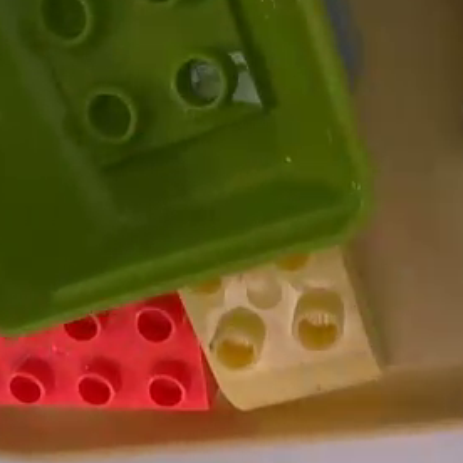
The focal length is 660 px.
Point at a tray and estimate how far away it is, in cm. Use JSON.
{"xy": [433, 398], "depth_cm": 14.8}
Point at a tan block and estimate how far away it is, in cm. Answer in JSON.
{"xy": [286, 327], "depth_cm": 12.8}
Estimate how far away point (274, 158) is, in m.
0.115
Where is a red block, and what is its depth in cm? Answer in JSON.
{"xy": [67, 366], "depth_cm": 14.6}
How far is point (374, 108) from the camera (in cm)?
12.4
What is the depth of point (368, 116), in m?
0.125
